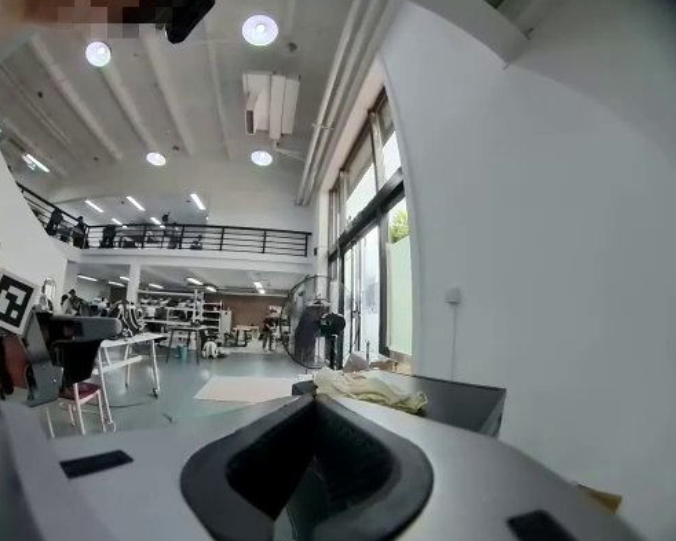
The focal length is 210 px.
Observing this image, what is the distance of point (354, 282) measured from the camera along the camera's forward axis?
3442 millimetres

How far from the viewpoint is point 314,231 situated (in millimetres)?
5425

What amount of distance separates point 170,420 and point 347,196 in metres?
4.58

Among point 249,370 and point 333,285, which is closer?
point 249,370

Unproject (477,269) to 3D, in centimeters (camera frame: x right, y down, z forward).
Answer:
(74.0, -1.9, 102.2)

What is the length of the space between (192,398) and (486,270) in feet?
10.09

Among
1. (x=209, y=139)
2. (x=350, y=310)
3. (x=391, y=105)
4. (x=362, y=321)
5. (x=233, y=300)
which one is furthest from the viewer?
(x=233, y=300)

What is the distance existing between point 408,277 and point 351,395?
180.2 cm

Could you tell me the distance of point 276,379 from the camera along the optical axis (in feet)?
10.17

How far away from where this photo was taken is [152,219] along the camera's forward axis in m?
4.67

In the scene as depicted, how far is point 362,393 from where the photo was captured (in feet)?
1.66

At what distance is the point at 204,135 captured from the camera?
4326 mm

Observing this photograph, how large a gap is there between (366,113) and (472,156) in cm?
300.8

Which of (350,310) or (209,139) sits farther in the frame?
(209,139)

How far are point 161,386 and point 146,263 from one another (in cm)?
414.4

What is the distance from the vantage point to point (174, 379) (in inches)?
92.05

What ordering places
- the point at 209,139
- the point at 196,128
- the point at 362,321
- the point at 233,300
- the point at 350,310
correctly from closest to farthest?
the point at 362,321 < the point at 350,310 < the point at 196,128 < the point at 209,139 < the point at 233,300

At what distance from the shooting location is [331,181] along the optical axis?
5.00m

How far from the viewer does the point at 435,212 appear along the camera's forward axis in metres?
1.37

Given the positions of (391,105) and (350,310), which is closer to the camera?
(391,105)

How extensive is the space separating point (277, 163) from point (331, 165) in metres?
1.85

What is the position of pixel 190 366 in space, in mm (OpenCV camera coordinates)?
(-2769, 1792, 3118)

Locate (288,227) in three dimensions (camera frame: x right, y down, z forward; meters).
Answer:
(-1.374, -1.216, 5.729)
